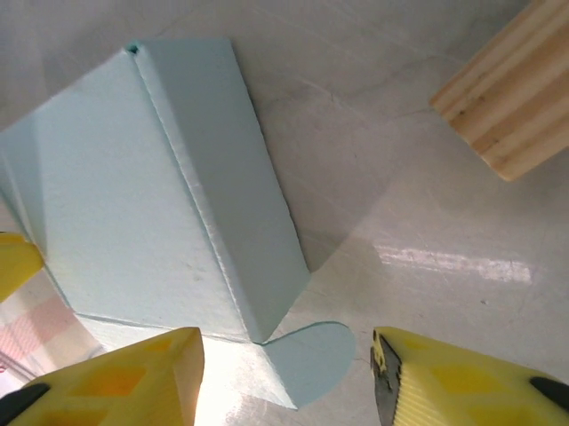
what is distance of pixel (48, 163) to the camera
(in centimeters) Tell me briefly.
14.6 cm from the camera.
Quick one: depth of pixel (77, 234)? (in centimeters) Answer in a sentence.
It's about 16.1 cm away.
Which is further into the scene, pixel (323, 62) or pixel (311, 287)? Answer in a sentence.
My answer is pixel (311, 287).
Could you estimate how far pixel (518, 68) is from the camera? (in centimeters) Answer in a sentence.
Pixel (518, 68) sits about 7.5 cm away.
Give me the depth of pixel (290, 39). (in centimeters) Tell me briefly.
Approximately 11.3 cm.
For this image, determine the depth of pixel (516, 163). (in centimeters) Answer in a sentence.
It's 8.3 cm away.
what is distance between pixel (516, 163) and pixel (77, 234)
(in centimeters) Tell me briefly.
Roughly 17.1 cm in a straight line.
